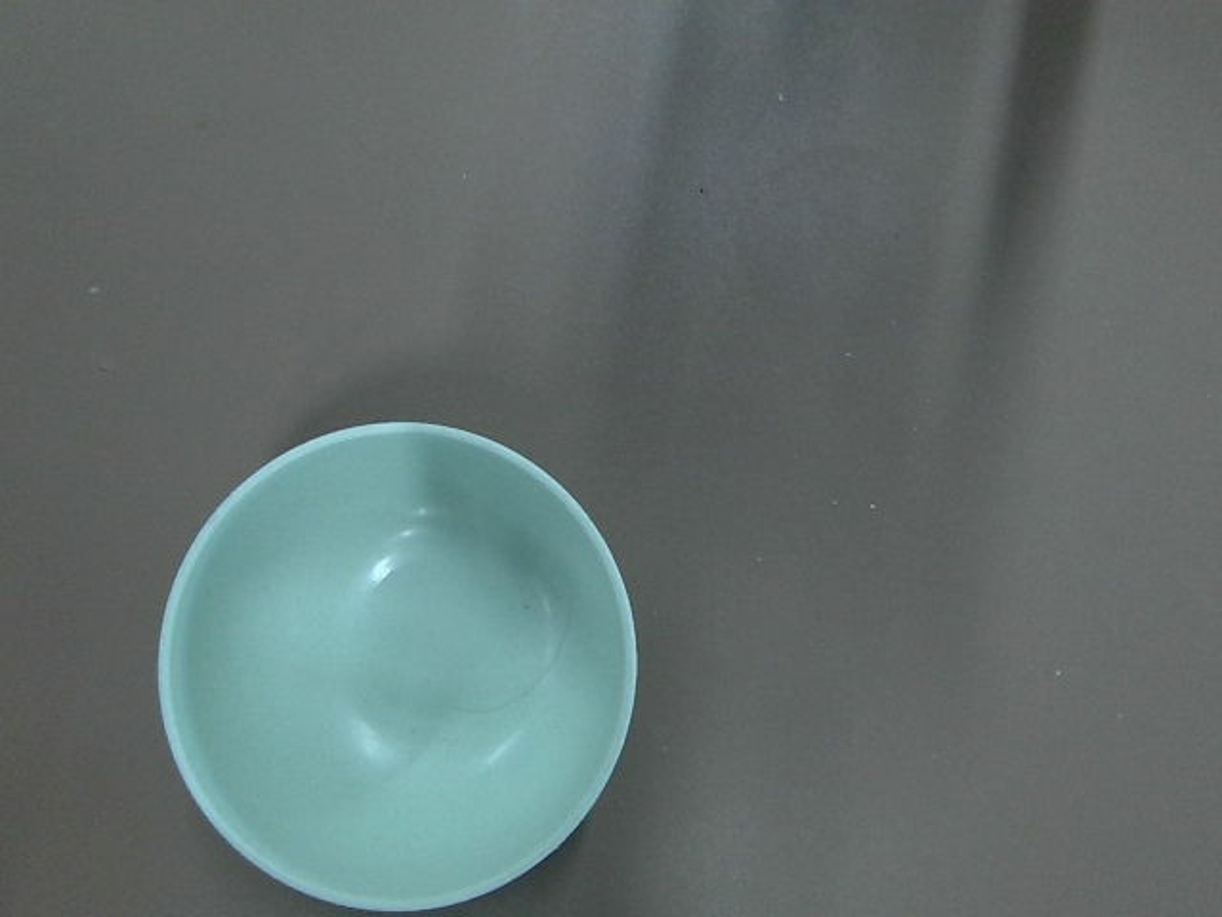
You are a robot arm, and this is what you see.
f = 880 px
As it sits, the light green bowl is 5.2cm tall.
